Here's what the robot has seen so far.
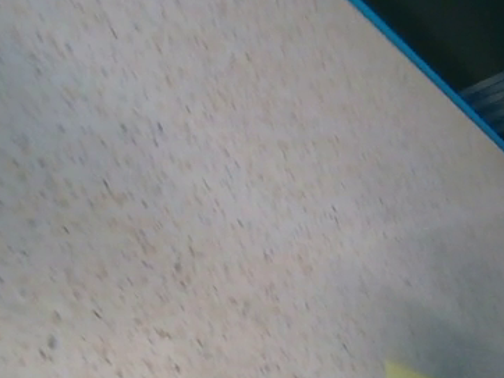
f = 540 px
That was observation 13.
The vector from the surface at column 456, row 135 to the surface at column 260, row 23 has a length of 34.8 cm.
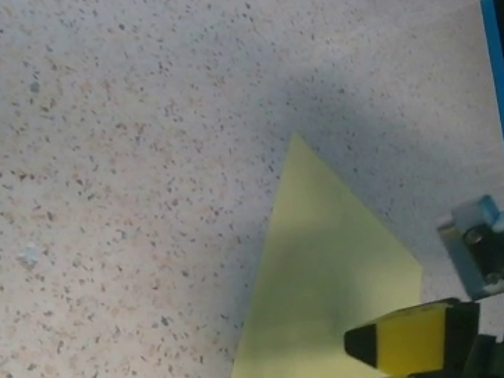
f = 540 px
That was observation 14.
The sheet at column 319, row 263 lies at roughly 35.3 cm from the camera.
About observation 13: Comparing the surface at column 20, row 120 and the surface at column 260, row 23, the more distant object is the surface at column 260, row 23.
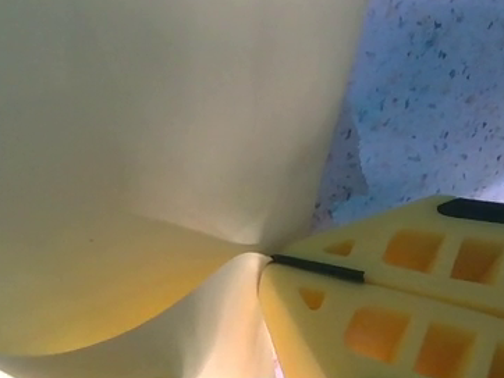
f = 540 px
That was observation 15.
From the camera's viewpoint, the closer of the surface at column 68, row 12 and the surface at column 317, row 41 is the surface at column 68, row 12.
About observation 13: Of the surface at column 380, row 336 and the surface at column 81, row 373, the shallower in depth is the surface at column 81, row 373.
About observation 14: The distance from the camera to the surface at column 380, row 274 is 41.2 cm.
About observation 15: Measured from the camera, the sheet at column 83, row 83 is 8.3 cm away.
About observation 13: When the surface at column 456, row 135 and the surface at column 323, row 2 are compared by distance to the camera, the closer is the surface at column 323, row 2.
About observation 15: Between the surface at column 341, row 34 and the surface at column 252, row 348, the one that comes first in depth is the surface at column 341, row 34.
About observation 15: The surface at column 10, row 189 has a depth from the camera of 8.3 cm.
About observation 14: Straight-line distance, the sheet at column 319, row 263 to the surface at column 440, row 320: 8.0 cm.
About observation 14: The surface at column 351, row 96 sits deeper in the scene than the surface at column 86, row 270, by 20.9 cm.
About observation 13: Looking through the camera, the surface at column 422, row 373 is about 45.4 cm away.
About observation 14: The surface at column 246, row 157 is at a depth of 31.7 cm.
